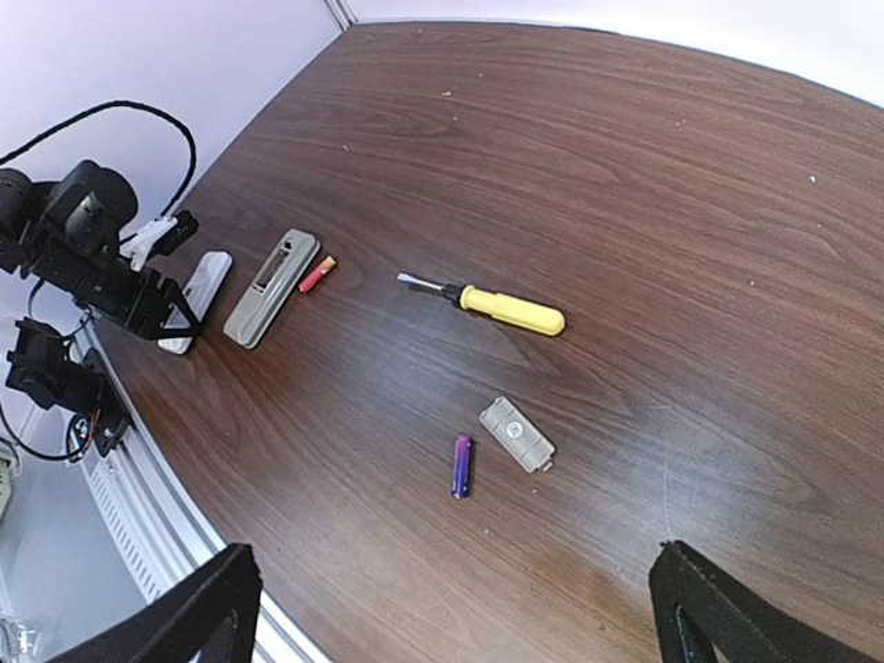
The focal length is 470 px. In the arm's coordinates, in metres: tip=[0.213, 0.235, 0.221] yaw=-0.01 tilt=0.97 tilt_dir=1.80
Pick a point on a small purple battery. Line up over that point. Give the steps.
Small purple battery: pixel (464, 445)
Where the gripper would land: (568, 567)
Offset right in the image ≈ -0.064 m
Offset up in the image ≈ 0.089 m
Image right, in the arm's axes = (cos(yaw), sin(yaw)) = (cos(-0.01), sin(-0.01)) = (1.000, -0.010)
Image up, in the arm's axes = (-sin(yaw), cos(yaw)) = (0.010, 1.000)
Move = offset right * image right + offset up * image up = -0.064 * (1.000, -0.010) + 0.089 * (0.010, 1.000) = (-0.063, 0.090) m
Target = tip + move = (0.213, 0.235) + (-0.063, 0.090) = (0.150, 0.325) m
Length of the move = sqrt((-0.063)^2 + 0.090^2) = 0.110 m
Lined up before moving (within 0.02 m)? 0.110 >= 0.02, so no
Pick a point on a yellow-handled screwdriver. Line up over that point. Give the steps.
Yellow-handled screwdriver: pixel (532, 316)
Where the gripper would land: (568, 567)
Offset right in the image ≈ -0.007 m
Offset up in the image ≈ 0.175 m
Image right, in the arm's axes = (cos(yaw), sin(yaw)) = (cos(-0.01), sin(-0.01)) = (1.000, -0.010)
Image up, in the arm's axes = (-sin(yaw), cos(yaw)) = (0.010, 1.000)
Move = offset right * image right + offset up * image up = -0.007 * (1.000, -0.010) + 0.175 * (0.010, 1.000) = (-0.005, 0.175) m
Target = tip + move = (0.213, 0.235) + (-0.005, 0.175) = (0.208, 0.410) m
Length of the move = sqrt((-0.005)^2 + 0.175^2) = 0.175 m
Lined up before moving (within 0.02 m)? 0.175 >= 0.02, so no
